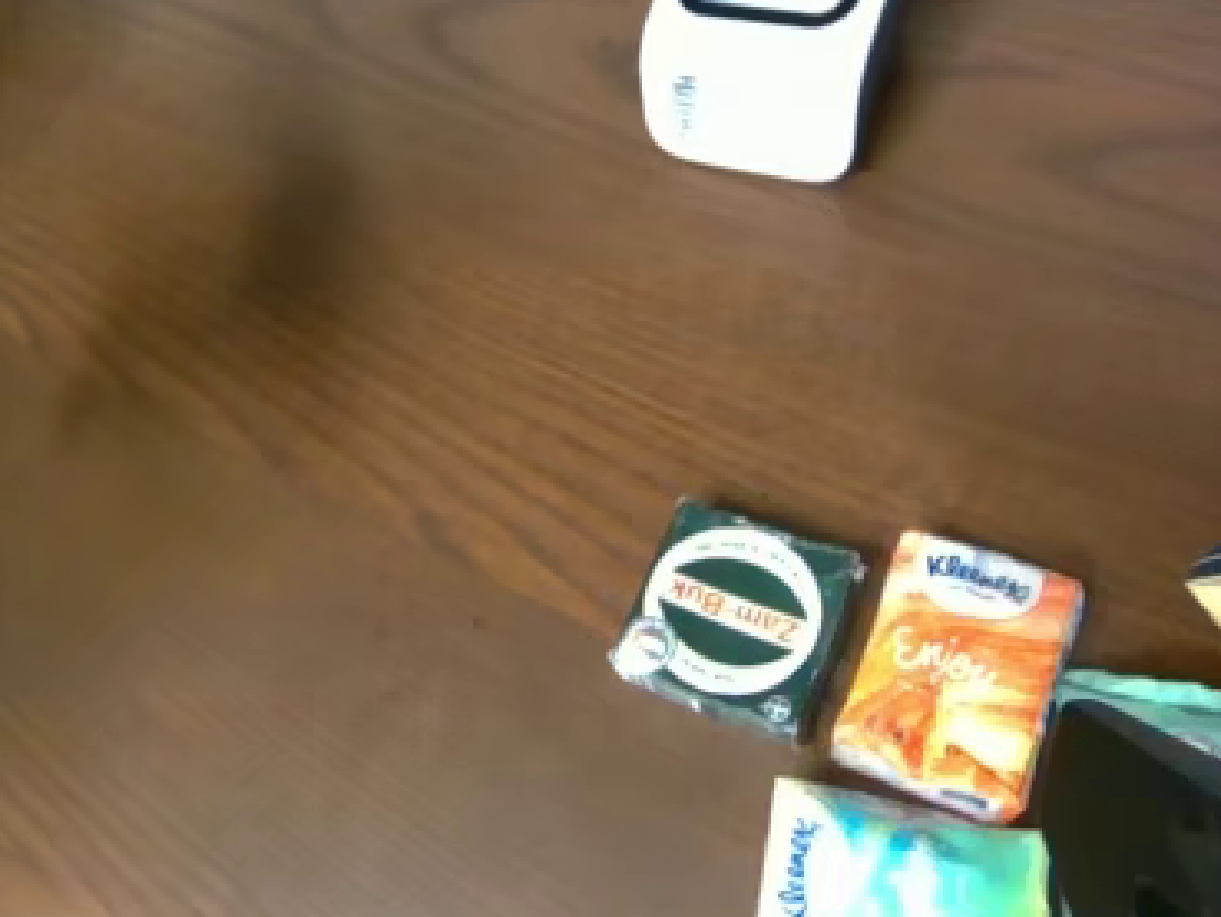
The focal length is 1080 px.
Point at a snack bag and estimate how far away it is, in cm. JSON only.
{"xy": [941, 726], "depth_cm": 30.4}
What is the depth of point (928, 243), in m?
0.41
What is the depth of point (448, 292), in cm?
47.1
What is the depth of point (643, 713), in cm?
36.1
